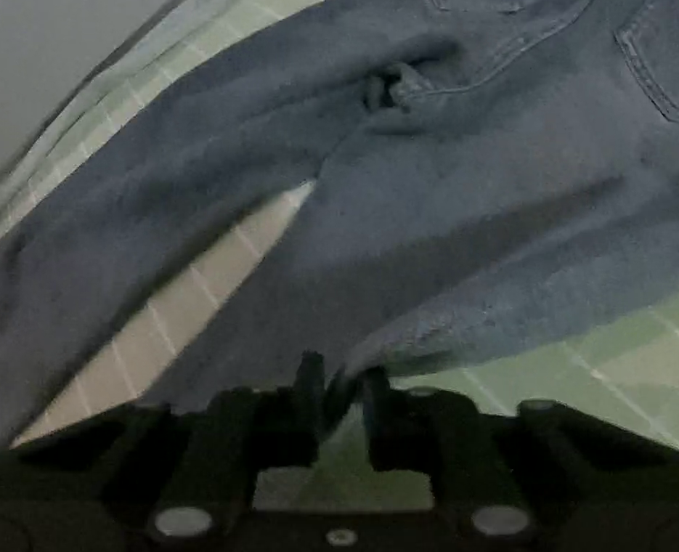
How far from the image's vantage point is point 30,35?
38.9 cm

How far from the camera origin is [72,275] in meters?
0.329

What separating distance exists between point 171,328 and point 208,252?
0.161ft

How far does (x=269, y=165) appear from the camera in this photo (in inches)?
11.83

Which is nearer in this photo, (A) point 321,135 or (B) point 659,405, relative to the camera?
(B) point 659,405

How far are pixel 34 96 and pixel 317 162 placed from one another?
33.2 cm

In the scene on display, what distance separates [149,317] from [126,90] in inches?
11.71

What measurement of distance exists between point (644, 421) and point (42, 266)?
14.74 inches

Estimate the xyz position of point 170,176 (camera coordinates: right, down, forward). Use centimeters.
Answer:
(-10.2, -5.9, 30.9)

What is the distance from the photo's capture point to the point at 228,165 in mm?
302

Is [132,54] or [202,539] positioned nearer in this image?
[202,539]

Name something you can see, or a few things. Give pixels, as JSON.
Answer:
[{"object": "jeans", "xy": [517, 136]}]

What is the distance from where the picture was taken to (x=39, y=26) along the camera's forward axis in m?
0.390

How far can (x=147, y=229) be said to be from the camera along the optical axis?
0.315 metres

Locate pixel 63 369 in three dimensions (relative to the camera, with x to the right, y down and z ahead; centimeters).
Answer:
(-17.3, 6.1, 30.4)

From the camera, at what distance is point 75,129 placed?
0.495 meters

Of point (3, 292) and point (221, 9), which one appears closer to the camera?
point (3, 292)

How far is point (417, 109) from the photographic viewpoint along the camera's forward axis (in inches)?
10.44
